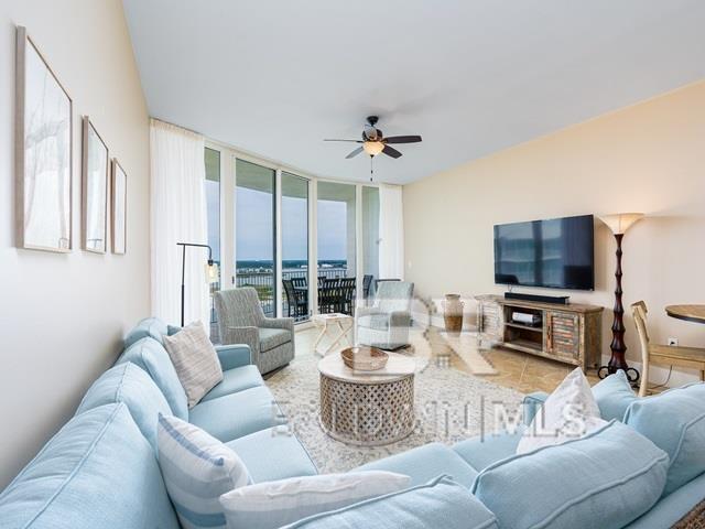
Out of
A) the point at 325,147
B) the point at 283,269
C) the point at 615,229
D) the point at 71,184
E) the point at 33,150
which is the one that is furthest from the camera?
the point at 283,269

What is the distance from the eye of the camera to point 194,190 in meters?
4.02

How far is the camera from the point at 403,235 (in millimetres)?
6859

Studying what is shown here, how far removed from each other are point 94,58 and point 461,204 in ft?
16.5

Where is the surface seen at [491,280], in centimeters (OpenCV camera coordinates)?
(210, 24, 511)

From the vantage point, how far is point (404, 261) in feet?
22.5

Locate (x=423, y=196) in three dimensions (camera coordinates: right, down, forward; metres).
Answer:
(1.34, -1.28, 6.39)

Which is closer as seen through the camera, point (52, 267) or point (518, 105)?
point (52, 267)

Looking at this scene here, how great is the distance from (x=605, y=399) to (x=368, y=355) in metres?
1.56

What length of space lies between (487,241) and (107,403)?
5064 millimetres

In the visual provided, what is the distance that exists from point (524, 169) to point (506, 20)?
9.14 feet

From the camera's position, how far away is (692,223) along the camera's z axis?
315cm

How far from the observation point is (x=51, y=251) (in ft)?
3.53

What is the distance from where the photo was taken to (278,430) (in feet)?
5.13

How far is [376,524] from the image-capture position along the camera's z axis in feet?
1.71

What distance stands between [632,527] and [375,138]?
3360mm

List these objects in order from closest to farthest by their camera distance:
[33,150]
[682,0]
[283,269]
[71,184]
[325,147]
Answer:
[33,150] < [71,184] < [682,0] < [325,147] < [283,269]

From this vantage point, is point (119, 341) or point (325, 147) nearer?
point (119, 341)

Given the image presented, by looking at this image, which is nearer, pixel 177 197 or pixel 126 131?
pixel 126 131

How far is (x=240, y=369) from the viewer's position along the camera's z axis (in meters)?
2.51

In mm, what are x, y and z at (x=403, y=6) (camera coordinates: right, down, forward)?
(312, -1574, 2061)

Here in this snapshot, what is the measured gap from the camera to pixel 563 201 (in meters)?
4.18

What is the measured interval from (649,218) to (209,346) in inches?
167
